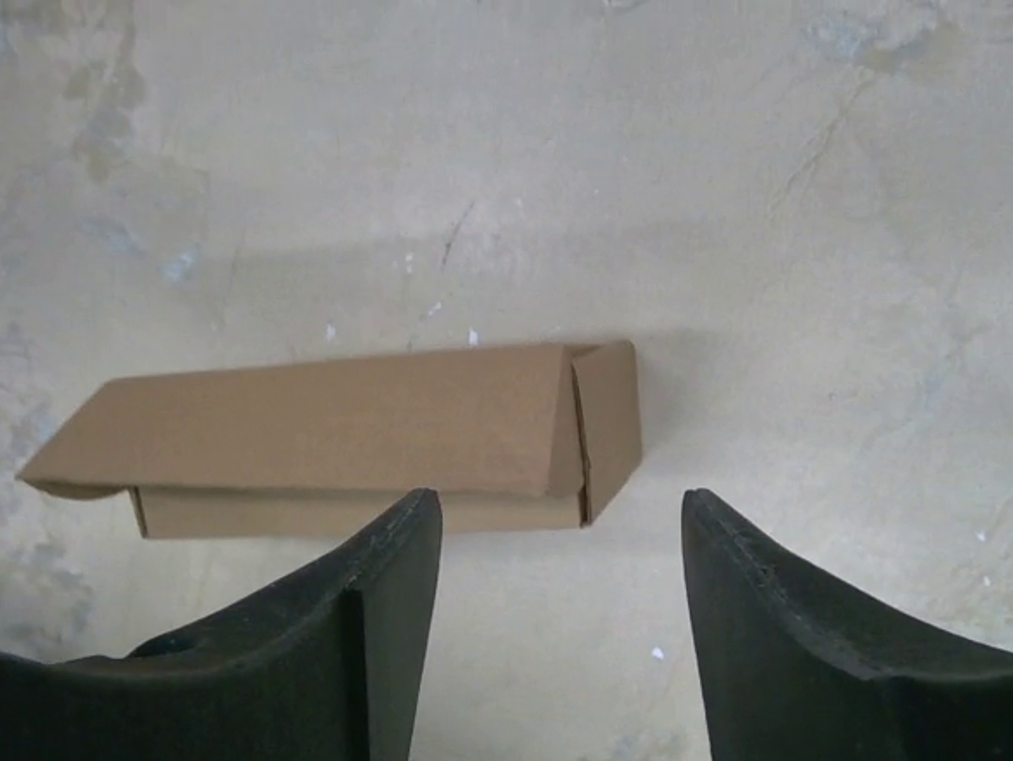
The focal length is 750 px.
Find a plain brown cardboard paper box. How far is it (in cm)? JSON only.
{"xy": [270, 450], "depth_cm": 23.3}
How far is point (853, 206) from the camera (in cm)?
28.0
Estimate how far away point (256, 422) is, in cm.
24.2
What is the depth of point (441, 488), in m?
0.210
